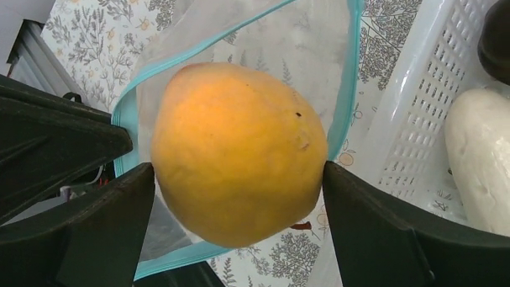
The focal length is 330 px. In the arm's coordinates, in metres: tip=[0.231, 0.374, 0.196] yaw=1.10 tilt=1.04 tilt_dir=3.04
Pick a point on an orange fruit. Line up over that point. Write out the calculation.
Orange fruit: pixel (233, 137)
Spot straight below the gripper: (238, 170)
Gap right in the picture: about 0.016 m
Gap up in the picture: about 0.014 m
Picture right, in the arm's axes = (cos(yaw), sin(yaw)) = (cos(1.10), sin(1.10)) = (0.454, 0.891)
Picture up, in the arm's axes = (-sin(yaw), cos(yaw)) = (-0.891, 0.454)
Move = gap right * picture right + gap up * picture up = 0.016 * (0.454, 0.891) + 0.014 * (-0.891, 0.454) = (-0.005, 0.021) m
Target = tip + move = (0.231, 0.374) + (-0.005, 0.021) = (0.226, 0.395) m
Length of the move = sqrt((-0.005)^2 + 0.021^2) = 0.022 m
Lined up to begin with (within 0.02 m)? 0.022 >= 0.02, so no
